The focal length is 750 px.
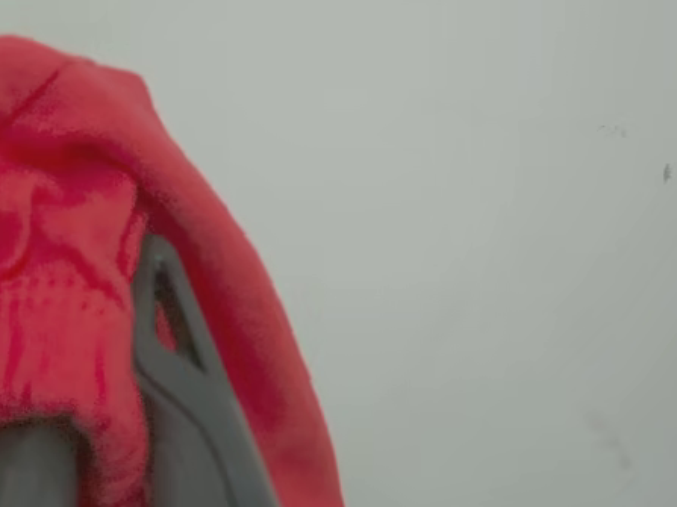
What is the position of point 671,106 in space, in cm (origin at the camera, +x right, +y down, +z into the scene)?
(17.2, -8.0, 45.3)

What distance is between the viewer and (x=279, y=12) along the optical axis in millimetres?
467

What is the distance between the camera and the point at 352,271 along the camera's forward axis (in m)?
0.505

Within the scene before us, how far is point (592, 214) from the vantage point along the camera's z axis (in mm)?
474

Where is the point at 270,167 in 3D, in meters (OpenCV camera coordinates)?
(-0.047, -0.057, 0.494)

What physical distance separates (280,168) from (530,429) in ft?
0.738

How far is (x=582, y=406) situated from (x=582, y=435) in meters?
0.019

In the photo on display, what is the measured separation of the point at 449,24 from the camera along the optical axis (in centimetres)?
45.6

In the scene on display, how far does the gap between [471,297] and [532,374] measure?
2.33 inches

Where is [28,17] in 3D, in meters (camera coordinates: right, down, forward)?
(-0.222, -0.172, 0.491)

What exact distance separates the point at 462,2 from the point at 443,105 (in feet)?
0.196

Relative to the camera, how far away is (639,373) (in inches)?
19.46

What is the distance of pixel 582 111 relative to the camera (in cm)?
46.0

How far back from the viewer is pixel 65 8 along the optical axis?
0.485 metres

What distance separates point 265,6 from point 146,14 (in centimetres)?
8.3

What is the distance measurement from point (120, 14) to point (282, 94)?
4.99 inches

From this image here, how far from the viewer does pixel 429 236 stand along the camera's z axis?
0.491 m

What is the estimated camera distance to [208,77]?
48.5 centimetres
